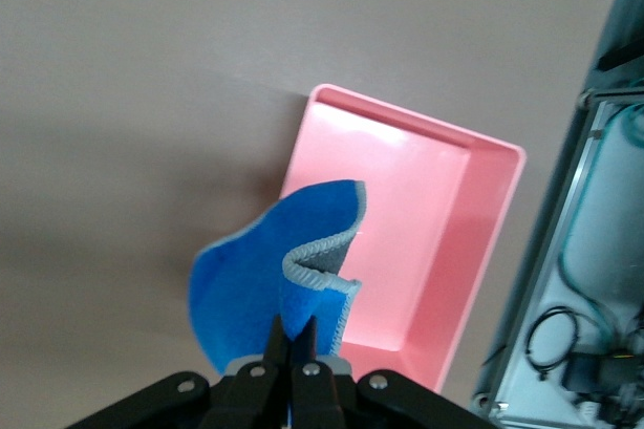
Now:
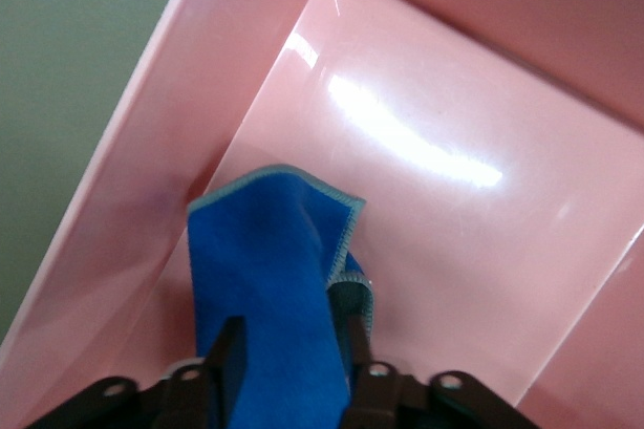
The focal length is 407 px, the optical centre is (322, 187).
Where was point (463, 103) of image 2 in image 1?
[381, 148]
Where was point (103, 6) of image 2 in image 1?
[204, 141]
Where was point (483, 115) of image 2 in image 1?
[390, 151]
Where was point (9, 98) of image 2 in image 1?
[163, 197]
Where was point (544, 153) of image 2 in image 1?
[418, 160]
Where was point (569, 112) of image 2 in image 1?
[423, 141]
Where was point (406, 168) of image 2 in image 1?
[364, 180]
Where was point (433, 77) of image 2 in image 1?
[367, 140]
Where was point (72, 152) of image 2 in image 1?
[204, 215]
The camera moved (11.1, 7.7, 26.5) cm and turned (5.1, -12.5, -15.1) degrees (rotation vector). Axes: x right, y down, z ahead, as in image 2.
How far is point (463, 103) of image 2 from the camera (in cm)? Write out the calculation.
Match in image 1: (381, 148)
Lens distortion: small
Corrected for the turn = (381, 148) rotated by (-5.1, 12.5, 15.1) degrees = (479, 213)
Disparity in y = 213 − 103 = 110 px
Pixels from centre = 213 − 187 = 26 px
Depth = (focal length × move down − pixels from centre × move ahead) / disparity = (407 × 7.7 − 26 × 26.5) / 110 = (3133.9 − 689) / 110 = 2444.9 / 110 = 22.2 cm
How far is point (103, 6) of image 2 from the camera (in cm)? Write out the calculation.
Match in image 1: (204, 141)
Lens distortion: small
Corrected for the turn = (204, 141) rotated by (-5.1, 12.5, 15.1) degrees = (306, 162)
Disparity in x = 306 − 103 = 203 px
Pixels from centre = 306 − 322 = -16 px
Depth = (focal length × move right − pixels from centre × move ahead) / disparity = (407 × 11.1 − (-16) × 26.5) / 203 = (4517.7 − (-424)) / 203 = 4941.7 / 203 = 24.3 cm
